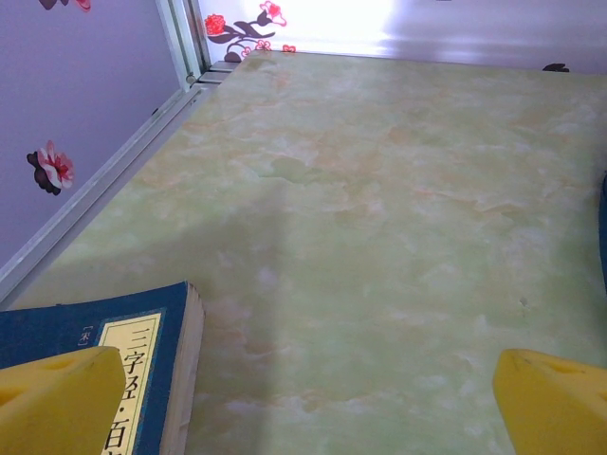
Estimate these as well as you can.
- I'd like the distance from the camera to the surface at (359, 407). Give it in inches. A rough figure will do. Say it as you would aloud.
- six inches
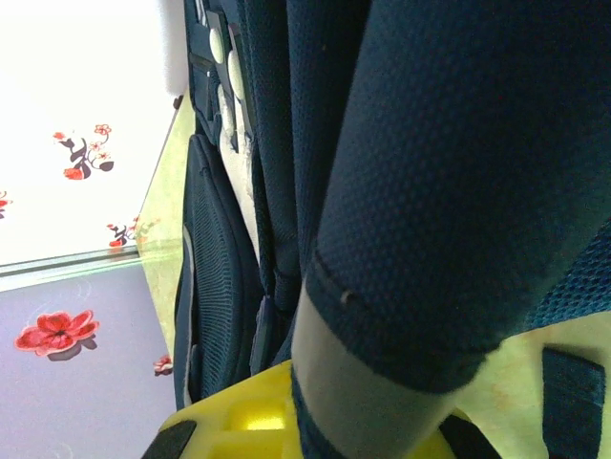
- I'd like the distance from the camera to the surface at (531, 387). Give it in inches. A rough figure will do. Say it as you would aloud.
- seven inches
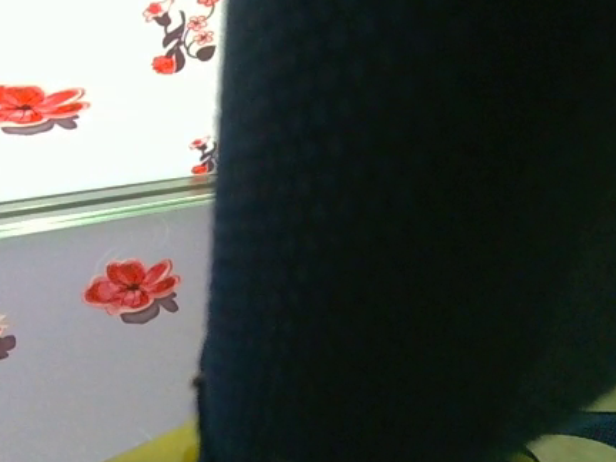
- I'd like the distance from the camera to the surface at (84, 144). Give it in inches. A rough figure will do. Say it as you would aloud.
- twenty-four inches
